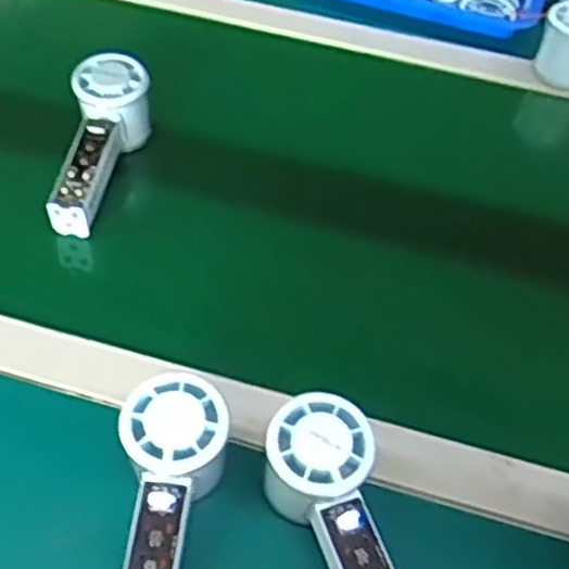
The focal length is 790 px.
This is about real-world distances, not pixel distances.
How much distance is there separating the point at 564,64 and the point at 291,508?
1.751 feet

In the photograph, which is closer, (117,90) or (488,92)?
(117,90)

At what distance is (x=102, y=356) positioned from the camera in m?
0.508

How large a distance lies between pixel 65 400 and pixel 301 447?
163mm

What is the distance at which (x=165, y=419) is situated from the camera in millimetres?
423

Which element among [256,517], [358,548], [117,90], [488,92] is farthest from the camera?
[488,92]

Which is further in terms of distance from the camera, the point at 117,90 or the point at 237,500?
the point at 117,90

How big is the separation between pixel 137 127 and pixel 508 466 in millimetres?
384

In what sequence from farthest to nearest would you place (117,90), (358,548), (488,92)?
1. (488,92)
2. (117,90)
3. (358,548)

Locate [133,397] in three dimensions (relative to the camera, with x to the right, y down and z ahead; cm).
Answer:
(-8.3, 6.2, 43.3)

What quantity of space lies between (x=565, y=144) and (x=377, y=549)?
55.3cm

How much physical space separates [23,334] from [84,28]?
0.476m

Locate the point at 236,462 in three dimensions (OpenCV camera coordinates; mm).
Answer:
(-29, 106, 470)

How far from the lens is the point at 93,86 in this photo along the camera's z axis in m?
0.617

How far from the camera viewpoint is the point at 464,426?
87.3 cm

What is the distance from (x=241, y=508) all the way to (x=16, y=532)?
12.6cm

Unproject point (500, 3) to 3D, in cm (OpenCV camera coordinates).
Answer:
(22.2, -28.9, 82.3)

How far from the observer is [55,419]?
482 millimetres

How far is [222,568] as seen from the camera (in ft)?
1.435

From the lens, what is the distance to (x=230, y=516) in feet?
1.489

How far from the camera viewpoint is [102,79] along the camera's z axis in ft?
2.033

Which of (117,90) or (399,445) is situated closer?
(399,445)

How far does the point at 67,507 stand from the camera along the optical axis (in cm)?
44.6
